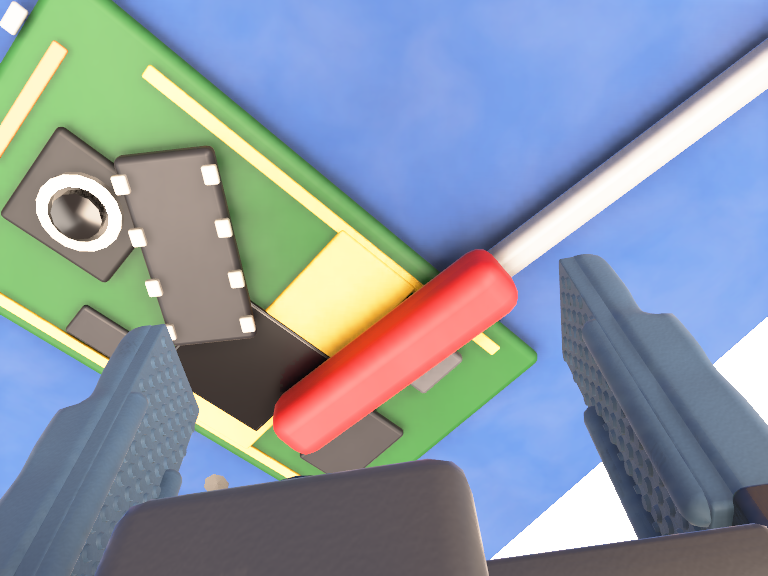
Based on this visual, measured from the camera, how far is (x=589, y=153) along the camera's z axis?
0.884 feet

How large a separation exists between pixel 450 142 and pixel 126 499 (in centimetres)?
19.3

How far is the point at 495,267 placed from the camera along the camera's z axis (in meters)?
0.261

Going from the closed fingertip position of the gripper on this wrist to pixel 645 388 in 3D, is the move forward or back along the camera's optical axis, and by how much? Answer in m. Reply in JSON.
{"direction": "back", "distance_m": 0.053}

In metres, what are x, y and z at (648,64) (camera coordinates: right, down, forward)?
(0.106, -0.089, 0.252)

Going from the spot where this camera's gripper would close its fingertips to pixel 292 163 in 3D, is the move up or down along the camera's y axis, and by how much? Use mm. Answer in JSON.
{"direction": "up", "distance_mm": 64}

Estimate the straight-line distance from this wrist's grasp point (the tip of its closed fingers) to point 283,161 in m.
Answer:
0.125

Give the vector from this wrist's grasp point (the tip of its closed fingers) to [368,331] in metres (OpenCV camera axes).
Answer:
(-0.003, 0.007, 0.128)

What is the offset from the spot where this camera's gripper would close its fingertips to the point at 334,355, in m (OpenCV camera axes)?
(-0.019, 0.019, 0.136)

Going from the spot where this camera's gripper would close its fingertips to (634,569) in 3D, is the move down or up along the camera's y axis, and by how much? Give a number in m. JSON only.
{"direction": "down", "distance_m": 0.017}

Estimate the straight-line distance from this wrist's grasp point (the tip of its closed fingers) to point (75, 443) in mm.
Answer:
69

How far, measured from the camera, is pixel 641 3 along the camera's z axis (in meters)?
0.241

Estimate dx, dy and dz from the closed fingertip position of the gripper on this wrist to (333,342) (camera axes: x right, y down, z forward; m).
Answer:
(-0.020, 0.013, 0.140)

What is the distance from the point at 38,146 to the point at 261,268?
0.329 feet

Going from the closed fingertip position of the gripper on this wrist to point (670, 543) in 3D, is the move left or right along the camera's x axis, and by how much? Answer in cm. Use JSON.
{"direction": "right", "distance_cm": 3.5}

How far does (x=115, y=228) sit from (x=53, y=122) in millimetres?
46

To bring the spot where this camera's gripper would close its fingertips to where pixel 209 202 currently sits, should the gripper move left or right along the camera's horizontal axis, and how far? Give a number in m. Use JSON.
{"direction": "left", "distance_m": 0.067}

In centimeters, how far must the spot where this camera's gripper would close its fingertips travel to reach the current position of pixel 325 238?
12.4

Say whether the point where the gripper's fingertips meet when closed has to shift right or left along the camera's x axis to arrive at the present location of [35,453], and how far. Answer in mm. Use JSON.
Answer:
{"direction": "left", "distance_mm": 60}

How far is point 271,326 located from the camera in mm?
291
